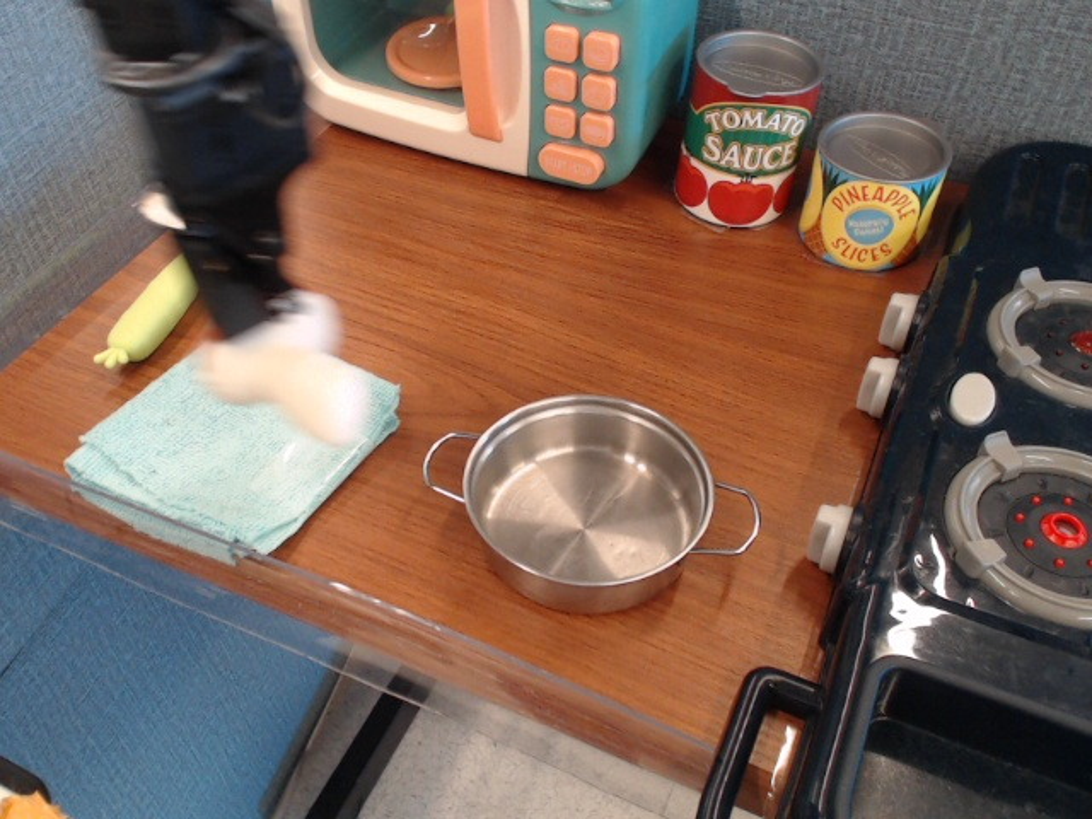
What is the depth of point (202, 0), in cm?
30.2
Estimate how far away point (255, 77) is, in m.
0.321
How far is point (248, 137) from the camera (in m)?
0.332
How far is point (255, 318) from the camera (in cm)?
38.2
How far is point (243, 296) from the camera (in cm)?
37.3
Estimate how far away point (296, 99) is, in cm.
33.5
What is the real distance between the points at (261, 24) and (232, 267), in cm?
7.9
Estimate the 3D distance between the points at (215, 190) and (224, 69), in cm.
4.2
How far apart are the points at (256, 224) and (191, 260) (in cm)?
5.8
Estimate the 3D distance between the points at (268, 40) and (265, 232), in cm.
5.8
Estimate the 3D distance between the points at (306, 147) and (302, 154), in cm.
0.3
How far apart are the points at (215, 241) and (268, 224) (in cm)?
2.9
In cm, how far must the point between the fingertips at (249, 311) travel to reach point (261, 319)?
1.1
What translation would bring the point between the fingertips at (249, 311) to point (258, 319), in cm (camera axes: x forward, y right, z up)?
-0.9, 0.6, -0.4
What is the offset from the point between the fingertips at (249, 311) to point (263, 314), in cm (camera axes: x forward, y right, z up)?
-0.9, 0.8, -0.2
